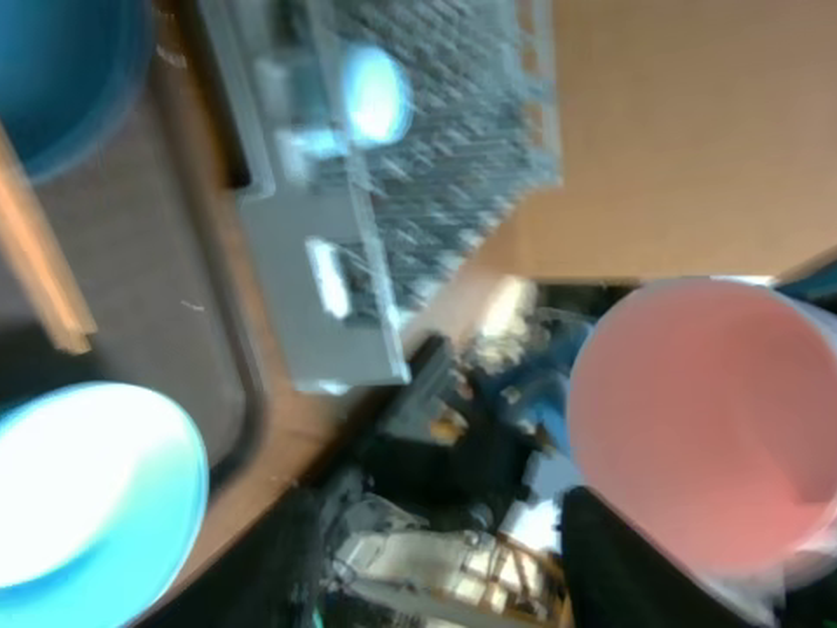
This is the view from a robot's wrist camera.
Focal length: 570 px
(1) Robot, how far forward along the approach axis is the light blue cup at (x=56, y=506) from your fingertips in cm?
Solution: 13.7
(2) Compute the lateral displacement of the light blue cup at (x=56, y=506) from the center of the fingertips. Use cm. Positive means right.
Solution: -18.7
